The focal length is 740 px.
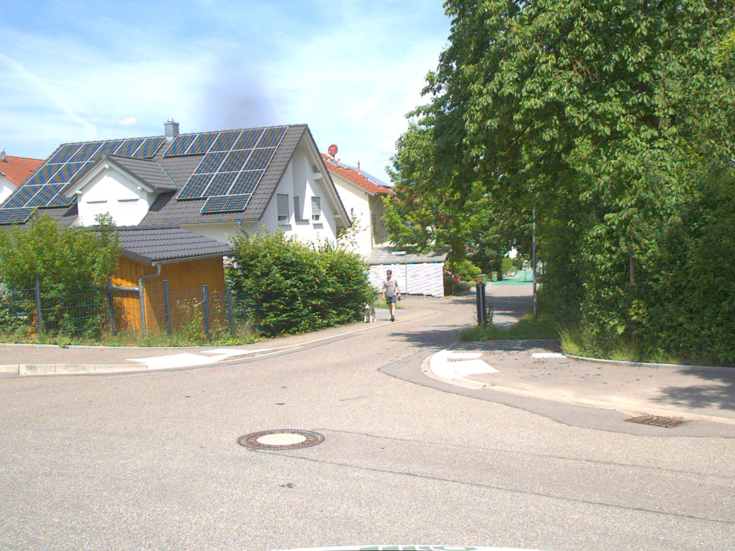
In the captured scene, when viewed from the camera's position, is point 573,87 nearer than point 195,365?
Yes

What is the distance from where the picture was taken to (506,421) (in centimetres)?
731

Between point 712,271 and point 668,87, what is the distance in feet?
13.0

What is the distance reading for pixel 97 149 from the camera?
34.2 metres

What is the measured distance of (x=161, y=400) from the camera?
8.58 meters

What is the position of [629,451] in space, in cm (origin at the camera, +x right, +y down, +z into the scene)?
(209, 134, 590)

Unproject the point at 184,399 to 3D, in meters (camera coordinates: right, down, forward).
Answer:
(-2.12, 1.37, 8.64)

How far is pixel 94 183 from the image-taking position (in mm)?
29240

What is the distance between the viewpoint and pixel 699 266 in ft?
32.1

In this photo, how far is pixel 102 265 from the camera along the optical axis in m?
13.2

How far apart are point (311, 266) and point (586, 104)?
11.0 metres

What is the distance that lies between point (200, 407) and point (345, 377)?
9.16ft

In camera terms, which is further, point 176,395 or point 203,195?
point 203,195

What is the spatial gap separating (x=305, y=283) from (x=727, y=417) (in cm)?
1435

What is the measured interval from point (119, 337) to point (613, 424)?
31.6 ft

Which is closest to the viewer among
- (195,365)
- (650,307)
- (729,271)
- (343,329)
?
(729,271)

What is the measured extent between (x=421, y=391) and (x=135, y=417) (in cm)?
352

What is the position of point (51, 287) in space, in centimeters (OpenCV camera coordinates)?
(-544, 20, 1285)

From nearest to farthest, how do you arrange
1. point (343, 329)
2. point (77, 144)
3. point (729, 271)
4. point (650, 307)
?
point (729, 271)
point (650, 307)
point (343, 329)
point (77, 144)

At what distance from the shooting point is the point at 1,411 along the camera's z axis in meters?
7.88

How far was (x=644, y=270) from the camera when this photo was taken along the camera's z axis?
10934 millimetres

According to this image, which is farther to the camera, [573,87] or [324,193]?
[324,193]

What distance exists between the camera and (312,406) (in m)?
8.25
